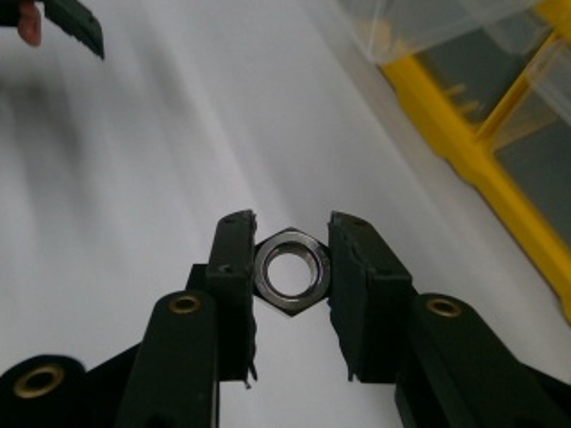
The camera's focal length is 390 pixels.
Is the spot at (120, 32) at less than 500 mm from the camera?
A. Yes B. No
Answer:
A
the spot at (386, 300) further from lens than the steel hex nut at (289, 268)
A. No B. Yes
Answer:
A
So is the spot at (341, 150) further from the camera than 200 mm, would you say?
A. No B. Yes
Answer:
B
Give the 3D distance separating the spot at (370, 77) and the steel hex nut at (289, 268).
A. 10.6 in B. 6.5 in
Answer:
B
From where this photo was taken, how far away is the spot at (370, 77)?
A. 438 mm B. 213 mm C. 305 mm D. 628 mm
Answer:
C
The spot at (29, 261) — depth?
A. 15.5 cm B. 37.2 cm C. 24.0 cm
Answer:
C
